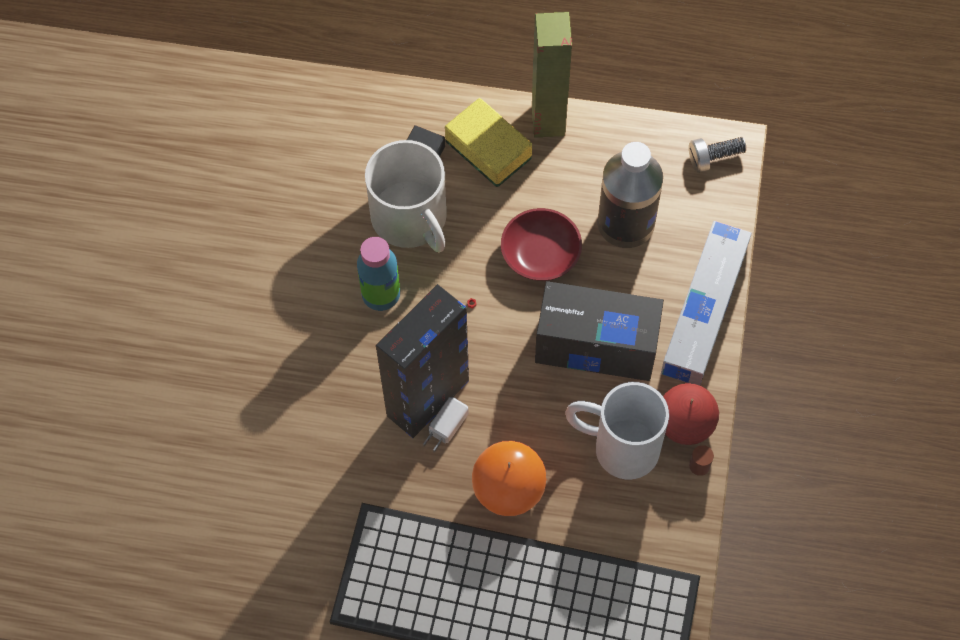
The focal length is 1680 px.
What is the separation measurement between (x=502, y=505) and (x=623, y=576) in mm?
143

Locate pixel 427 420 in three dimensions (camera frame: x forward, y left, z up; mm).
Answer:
(1794, 56, -107)

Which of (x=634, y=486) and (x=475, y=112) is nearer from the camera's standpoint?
(x=634, y=486)

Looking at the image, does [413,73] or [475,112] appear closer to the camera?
[475,112]

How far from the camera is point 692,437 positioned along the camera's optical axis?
1.750 m

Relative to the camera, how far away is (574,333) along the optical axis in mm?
1763

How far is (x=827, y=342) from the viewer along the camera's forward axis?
9.279 feet

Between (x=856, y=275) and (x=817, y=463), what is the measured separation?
0.356m

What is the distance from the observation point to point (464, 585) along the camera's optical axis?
1712 millimetres

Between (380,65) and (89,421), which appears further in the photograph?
(380,65)

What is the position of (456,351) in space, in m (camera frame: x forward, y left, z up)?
(1.721, 0.024, -0.032)

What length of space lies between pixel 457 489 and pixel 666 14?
1582 mm

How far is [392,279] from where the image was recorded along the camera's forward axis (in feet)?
5.930

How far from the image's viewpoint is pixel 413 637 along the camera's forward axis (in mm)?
1689

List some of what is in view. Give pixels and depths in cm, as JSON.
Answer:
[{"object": "bolt", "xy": [713, 151], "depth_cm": 191.4}, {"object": "charger", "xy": [447, 421], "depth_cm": 178.2}]

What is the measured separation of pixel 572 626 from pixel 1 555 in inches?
23.47

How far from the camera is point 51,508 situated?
5.792 ft

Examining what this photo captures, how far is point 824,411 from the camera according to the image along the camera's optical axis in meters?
2.775
